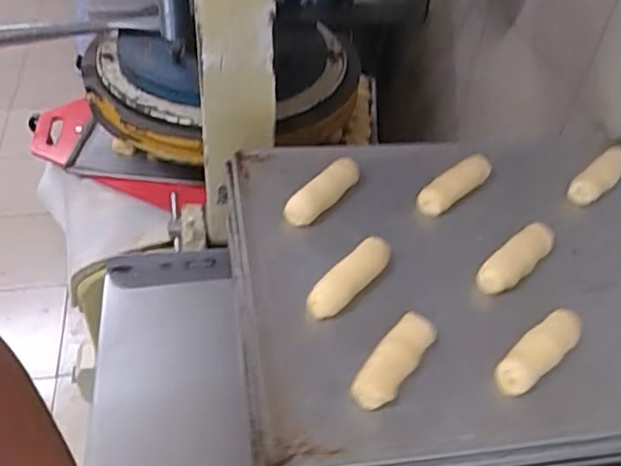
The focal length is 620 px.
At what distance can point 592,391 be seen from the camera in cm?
47.4

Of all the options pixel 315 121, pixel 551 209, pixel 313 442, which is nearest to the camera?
pixel 313 442

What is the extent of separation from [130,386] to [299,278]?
0.242 m

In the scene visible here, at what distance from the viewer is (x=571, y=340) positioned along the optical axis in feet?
1.651

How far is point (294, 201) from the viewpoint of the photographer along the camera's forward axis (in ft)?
1.859

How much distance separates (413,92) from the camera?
1.458 m

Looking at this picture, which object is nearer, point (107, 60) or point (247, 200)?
point (247, 200)

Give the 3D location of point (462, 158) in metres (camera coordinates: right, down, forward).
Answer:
(0.154, -0.075, 0.634)

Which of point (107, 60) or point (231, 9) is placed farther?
point (107, 60)

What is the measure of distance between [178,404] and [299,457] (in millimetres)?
234

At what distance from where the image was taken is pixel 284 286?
0.520 metres

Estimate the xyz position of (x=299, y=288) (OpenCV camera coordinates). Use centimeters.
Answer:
(-0.9, 4.6, 51.6)

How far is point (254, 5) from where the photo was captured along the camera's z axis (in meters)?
0.629

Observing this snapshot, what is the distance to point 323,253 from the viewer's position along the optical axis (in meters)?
0.555

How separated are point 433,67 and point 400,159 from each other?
2.631 ft

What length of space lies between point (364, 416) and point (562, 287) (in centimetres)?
21.9

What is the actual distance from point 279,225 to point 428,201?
0.147 metres

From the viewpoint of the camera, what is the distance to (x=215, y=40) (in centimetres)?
65.5

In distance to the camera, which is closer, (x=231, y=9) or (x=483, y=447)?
(x=483, y=447)

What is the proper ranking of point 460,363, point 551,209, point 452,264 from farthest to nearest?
point 551,209
point 452,264
point 460,363

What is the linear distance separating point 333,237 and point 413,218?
3.37 inches

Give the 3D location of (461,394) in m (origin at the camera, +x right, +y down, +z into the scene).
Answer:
(0.115, 0.123, 0.477)

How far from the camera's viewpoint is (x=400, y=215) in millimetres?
592
